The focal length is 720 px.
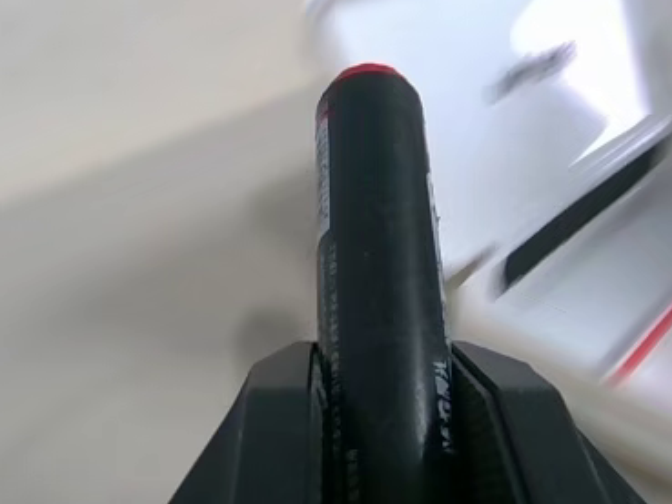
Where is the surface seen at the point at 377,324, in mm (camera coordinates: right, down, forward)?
(5, 9, 92)

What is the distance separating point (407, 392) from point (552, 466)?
2.2cm

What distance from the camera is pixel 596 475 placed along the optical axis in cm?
6.4

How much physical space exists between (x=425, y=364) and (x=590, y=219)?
166mm

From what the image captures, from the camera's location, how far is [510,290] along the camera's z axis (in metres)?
0.200

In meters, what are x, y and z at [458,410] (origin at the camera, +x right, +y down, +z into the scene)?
(0.015, 0.019, 0.085)

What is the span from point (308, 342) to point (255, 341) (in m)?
0.091

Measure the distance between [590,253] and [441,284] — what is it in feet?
0.433

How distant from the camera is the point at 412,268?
101 millimetres

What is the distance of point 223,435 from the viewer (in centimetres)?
7.2

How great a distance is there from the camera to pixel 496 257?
20.1cm

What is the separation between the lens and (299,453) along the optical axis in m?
0.068

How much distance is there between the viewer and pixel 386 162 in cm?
11.6

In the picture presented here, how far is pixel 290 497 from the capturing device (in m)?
0.062

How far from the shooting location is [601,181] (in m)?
0.236

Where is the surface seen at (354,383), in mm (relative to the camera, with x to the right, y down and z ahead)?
(2, 16, 86)

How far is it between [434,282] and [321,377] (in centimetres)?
2.2
